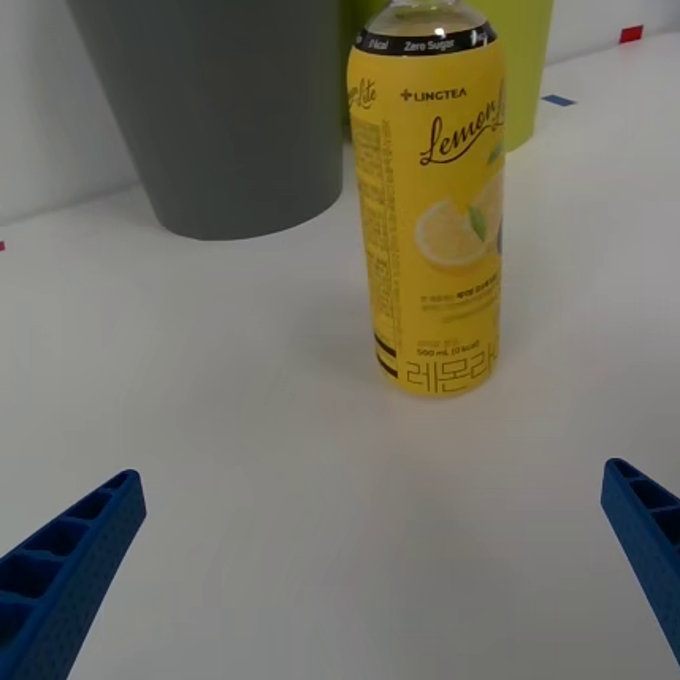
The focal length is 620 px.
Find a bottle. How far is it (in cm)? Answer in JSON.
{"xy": [427, 92], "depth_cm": 22.2}
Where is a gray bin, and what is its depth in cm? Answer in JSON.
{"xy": [214, 34], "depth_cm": 37.2}
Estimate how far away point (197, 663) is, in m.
0.211
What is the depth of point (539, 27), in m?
0.513
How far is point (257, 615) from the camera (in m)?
0.223
